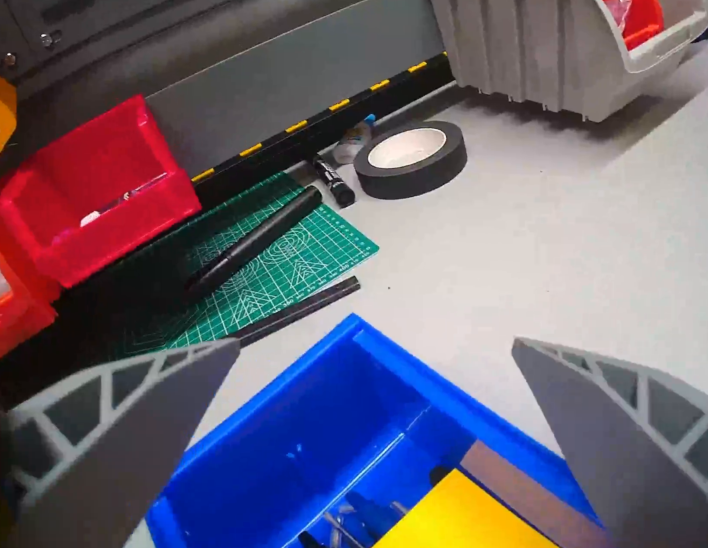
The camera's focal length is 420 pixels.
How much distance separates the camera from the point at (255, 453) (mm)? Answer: 162 millimeters
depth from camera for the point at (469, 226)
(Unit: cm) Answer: 31.7 centimeters
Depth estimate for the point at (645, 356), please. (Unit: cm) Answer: 19.2 centimeters
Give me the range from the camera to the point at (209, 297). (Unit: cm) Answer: 36.3 centimeters
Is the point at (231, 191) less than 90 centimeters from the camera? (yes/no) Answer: Yes
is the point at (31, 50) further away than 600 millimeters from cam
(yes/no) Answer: No
